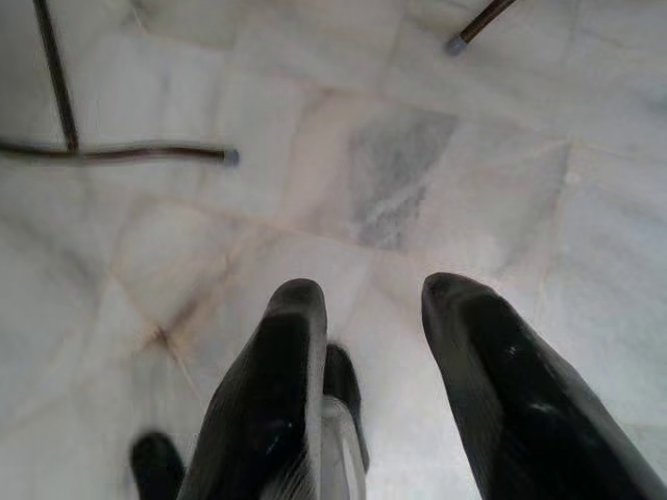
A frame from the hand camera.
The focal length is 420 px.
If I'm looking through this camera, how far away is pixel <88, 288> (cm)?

Roughly 69.3cm

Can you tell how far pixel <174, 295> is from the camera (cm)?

Roughly 67.1cm

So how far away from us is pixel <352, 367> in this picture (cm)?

Roughly 62.5cm

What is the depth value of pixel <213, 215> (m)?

Roughly 0.689m

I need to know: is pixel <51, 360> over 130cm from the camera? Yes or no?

No

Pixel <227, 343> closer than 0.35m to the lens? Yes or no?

No

